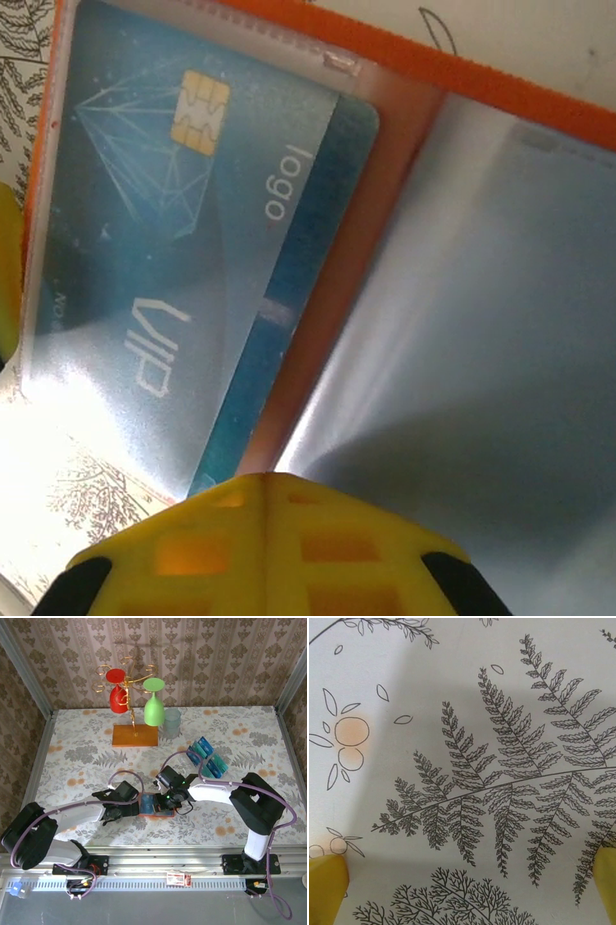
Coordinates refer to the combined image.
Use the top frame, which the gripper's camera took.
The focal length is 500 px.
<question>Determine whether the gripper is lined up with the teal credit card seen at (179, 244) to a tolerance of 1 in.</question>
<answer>No</answer>
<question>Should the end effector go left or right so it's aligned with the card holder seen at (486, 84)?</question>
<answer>Right</answer>
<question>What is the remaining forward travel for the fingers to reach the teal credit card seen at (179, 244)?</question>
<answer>1.4 cm</answer>
